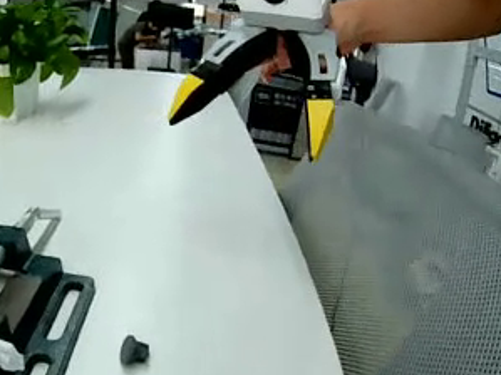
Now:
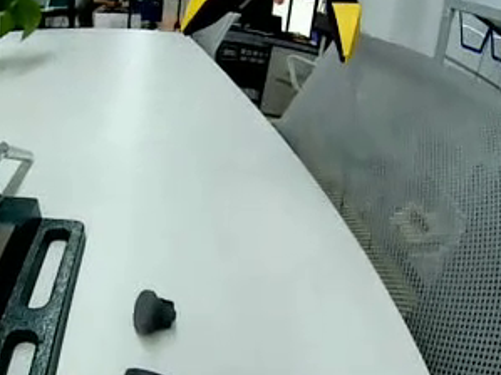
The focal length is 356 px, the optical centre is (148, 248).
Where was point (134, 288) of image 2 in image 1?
[125, 332]
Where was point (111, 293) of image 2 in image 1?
[108, 334]
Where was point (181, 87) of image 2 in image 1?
[201, 147]
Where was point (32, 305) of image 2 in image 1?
[49, 337]
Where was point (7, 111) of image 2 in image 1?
[43, 164]
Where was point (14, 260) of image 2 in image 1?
[40, 304]
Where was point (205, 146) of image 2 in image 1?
[208, 212]
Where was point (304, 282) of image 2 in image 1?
[260, 337]
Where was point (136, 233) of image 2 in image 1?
[134, 289]
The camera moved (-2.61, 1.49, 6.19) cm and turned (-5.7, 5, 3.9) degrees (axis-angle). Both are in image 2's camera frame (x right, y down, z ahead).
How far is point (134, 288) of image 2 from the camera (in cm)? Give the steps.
Match in image 1: (125, 332)
Lens distortion: small
Without the rotation = (125, 332) rotated by (5.7, -5, -3.9) degrees = (99, 298)
Disparity in x = 99 - 134 = -35 px
Pixels from centre = 99 - 148 = -49 px
Depth = (focal length × move right - pixels from centre × move ahead) / disparity = (356 × (-2.61) - (-49) × 6.19) / (-35) = (-929.16 - (-303.31)) / (-35) = -625.85 / (-35) = 17.9 cm
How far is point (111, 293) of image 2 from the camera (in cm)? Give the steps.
Match in image 1: (108, 334)
Lens distortion: small
Without the rotation = (108, 334) rotated by (5.7, -5, -3.9) degrees = (82, 302)
Disparity in x = 82 - 111 = -29 px
Pixels from centre = 82 - 148 = -66 px
Depth = (focal length × move right - pixels from centre × move ahead) / disparity = (356 × (-2.61) - (-66) × 6.19) / (-29) = (-929.16 - (-408.54)) / (-29) = -520.62 / (-29) = 18.0 cm
